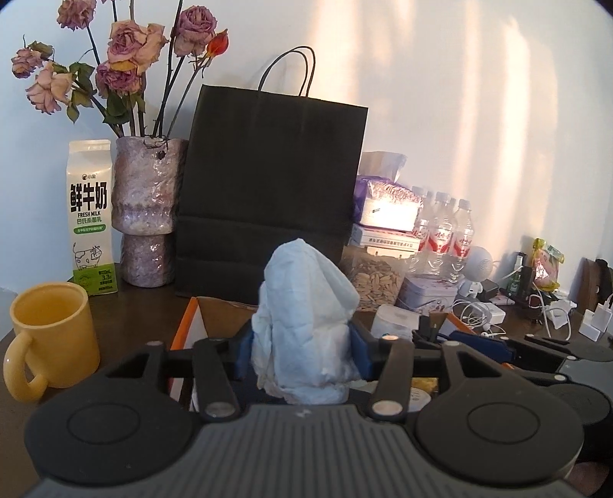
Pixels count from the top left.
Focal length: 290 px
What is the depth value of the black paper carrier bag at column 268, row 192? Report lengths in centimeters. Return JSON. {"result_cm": 40.9}
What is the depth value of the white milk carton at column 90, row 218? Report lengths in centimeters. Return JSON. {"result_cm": 32.7}
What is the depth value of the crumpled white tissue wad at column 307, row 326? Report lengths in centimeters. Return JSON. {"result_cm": 11.4}
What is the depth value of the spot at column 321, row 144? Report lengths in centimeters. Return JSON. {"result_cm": 39.4}
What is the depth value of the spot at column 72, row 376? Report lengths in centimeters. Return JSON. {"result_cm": 19.6}
